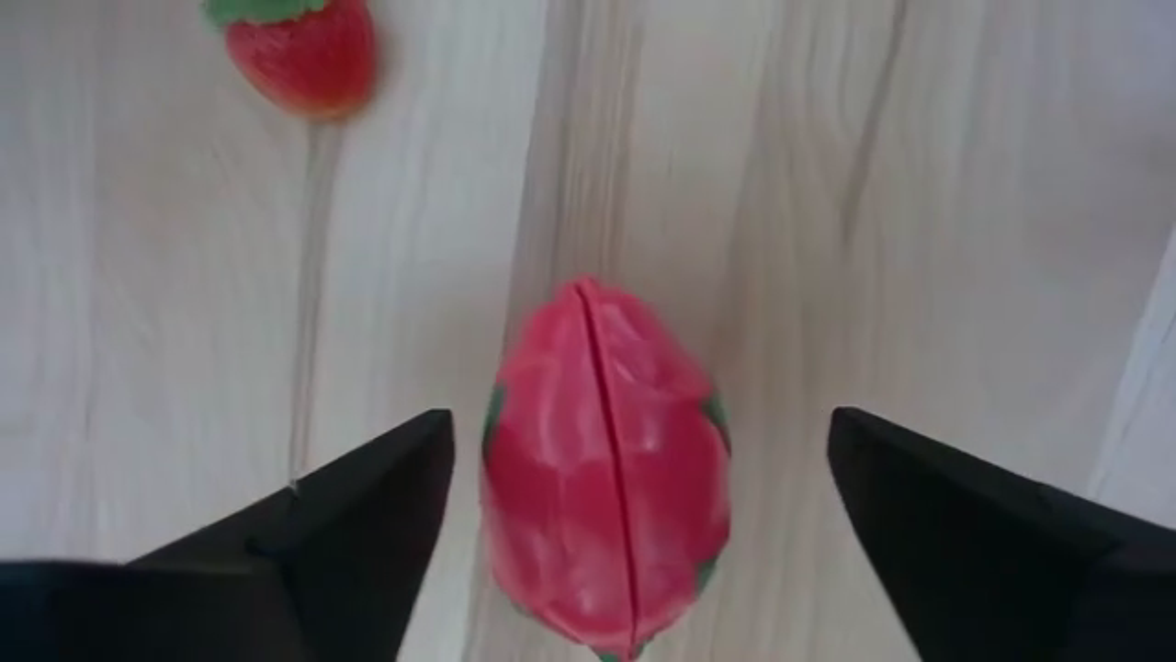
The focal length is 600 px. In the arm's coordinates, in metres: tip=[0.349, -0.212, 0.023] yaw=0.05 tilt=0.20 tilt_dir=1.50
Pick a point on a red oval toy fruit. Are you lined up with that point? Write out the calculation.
Red oval toy fruit: pixel (607, 467)
Where the gripper would land: (648, 441)
Gap right in the picture ≈ -0.009 m
Gap up in the picture ≈ 0.004 m
Picture right, in the arm's axes = (cos(yaw), sin(yaw)) = (cos(0.05), sin(0.05)) = (0.999, 0.050)
Picture up, in the arm's axes = (-sin(yaw), cos(yaw)) = (-0.050, 0.999)
Move = gap right · picture right + gap up · picture up = -0.009 · (0.999, 0.050) + 0.004 · (-0.050, 0.999) = (-0.009, 0.004) m
Target = tip + move = (0.349, -0.212) + (-0.009, 0.004) = (0.340, -0.208) m
Length of the move = √((-0.009)² + 0.004²) = 0.010 m
Lined up (within 0.02 m)? 0.010 < 0.02, so yes
